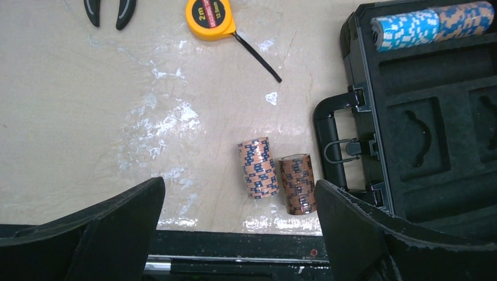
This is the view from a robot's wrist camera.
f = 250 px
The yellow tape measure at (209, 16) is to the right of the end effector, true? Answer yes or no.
no
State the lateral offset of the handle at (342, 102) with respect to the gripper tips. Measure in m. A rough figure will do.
0.12 to the right
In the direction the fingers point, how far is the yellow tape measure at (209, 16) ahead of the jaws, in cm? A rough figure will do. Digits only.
24
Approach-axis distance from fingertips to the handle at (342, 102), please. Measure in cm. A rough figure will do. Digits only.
16
